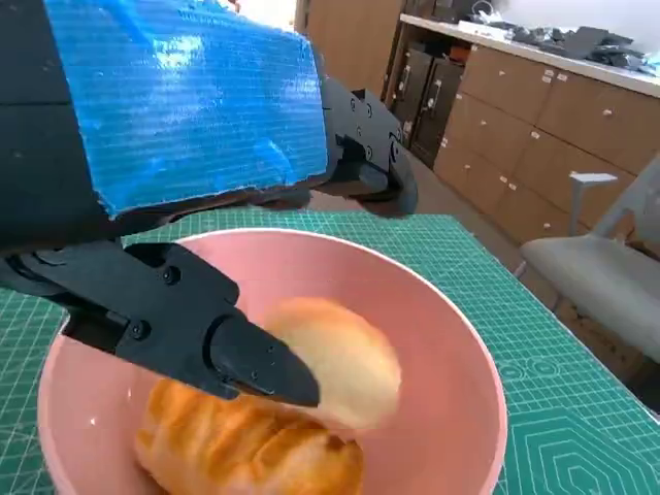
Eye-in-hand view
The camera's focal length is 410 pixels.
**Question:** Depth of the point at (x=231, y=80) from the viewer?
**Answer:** About 0.07 meters from the camera.

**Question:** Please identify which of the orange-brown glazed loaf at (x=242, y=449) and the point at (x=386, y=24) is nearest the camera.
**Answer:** The closer one is the orange-brown glazed loaf at (x=242, y=449).

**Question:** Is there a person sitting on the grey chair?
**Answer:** No, nobody is sitting on the chair.

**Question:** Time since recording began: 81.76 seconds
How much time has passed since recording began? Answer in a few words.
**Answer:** 81.76 seconds

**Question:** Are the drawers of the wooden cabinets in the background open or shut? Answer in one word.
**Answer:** Shut

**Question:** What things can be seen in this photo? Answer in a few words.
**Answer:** Black gripper, blue tape, pink bowl, bread-like items, green mat, grey chair, wooden cabinets

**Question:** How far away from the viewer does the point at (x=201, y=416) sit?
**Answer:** It's about 0.17 meters away.

